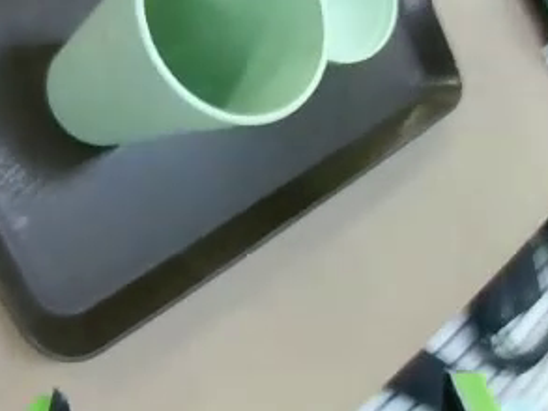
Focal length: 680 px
Point [300, 299] is how far from the camera? -> It's about 46.3 centimetres away.
What's the depth to point [32, 92]? -> The camera is 36.0 centimetres from point [32, 92].
Which has more distance from the camera: point [425, 94] or point [174, 221]? -> Point [425, 94] is deeper.
Tell me the distance from the camera to point [384, 247]. -> Depth: 51.0 centimetres.
How far away from the viewer does point [498, 204] sit? -> 59.3 centimetres, roughly.
In this picture, how far from the camera is point [79, 210]? -> Maybe 37.4 centimetres.
